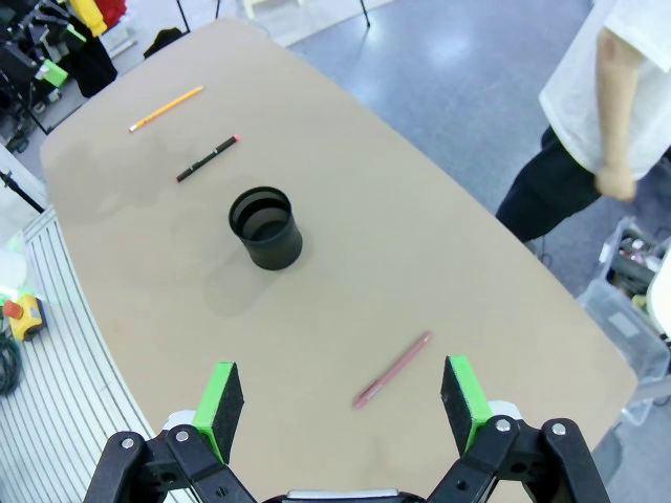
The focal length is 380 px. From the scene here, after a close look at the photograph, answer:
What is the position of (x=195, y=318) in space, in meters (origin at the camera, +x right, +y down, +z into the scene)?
(-0.205, 0.082, 0.529)

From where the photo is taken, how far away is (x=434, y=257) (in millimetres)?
541

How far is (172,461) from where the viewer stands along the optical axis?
0.085 metres

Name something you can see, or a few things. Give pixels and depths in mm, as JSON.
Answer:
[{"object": "pink pen", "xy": [393, 369], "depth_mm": 479}]

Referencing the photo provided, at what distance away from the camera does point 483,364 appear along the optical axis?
0.478 metres

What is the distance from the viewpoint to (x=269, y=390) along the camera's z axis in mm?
486

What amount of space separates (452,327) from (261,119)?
1.604 ft

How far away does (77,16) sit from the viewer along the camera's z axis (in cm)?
113.5

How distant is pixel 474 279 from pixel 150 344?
48.8 cm

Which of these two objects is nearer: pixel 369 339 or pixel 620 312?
pixel 369 339

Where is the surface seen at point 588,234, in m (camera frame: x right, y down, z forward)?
(1.183, -0.131, 1.504)

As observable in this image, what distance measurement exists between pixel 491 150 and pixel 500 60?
2.610 feet

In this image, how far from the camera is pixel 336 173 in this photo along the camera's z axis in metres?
0.605

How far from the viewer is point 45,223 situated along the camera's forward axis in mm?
778

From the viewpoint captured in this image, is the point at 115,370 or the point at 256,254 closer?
the point at 256,254

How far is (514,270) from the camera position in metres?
0.524

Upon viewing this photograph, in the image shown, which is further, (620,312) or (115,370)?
(620,312)

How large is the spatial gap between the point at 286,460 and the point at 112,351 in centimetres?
31.8
